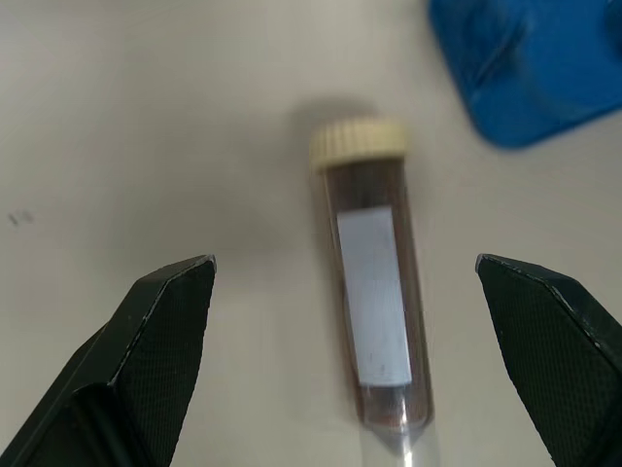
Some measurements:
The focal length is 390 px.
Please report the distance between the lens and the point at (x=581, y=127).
0.148 m or so.
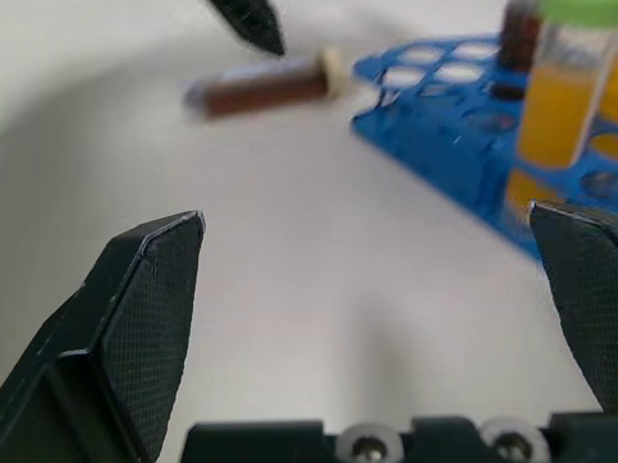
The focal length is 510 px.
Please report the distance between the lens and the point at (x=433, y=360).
0.189 m or so.
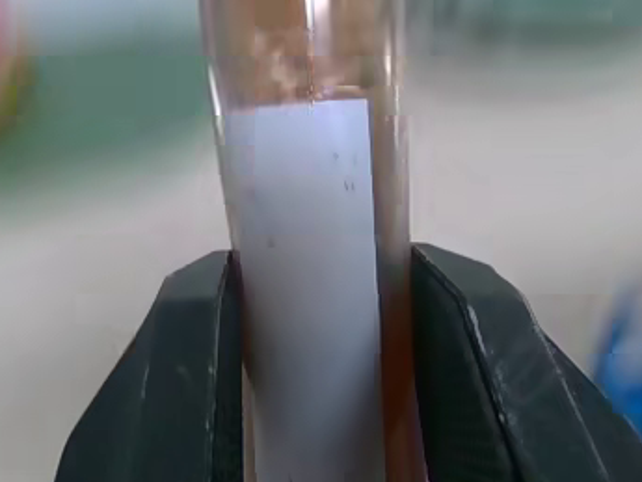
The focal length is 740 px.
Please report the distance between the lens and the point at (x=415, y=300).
0.091 m or so.
